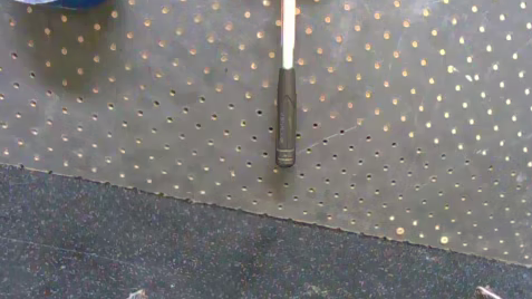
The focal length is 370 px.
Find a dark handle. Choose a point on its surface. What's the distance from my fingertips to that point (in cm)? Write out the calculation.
Where the fingertips would meet: at (311, 294), depth: about 9.9 cm
Dark handle: at (286, 78), depth: about 30.7 cm
Ahead = object depth - fingertip depth = 30.7 - 9.9 = 20.8 cm
Right of the fingertips: about -2.0 cm
Down from the fingertips: about -11.7 cm
Distance = sqrt(ahead^2 + right^2 + down^2) = sqrt(20.8^2 + (-2.0)^2 + (-11.7)^2) = 23.9 cm
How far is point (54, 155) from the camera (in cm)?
34.1
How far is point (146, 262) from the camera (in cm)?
28.6
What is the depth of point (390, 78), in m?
0.315
